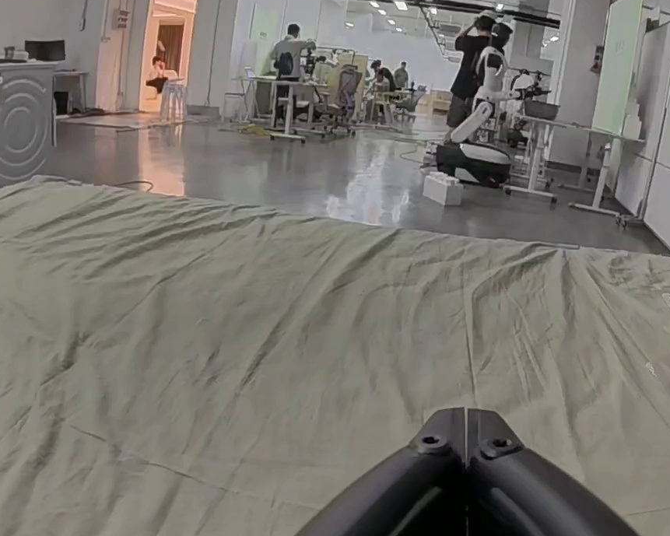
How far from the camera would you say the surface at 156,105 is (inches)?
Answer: 277.9 in
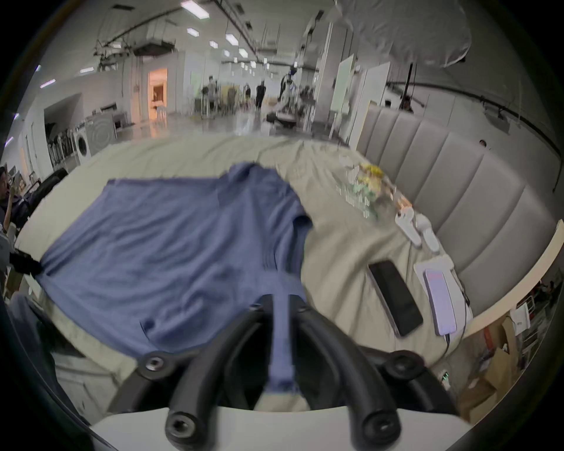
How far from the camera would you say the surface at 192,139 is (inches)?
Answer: 32.9 in
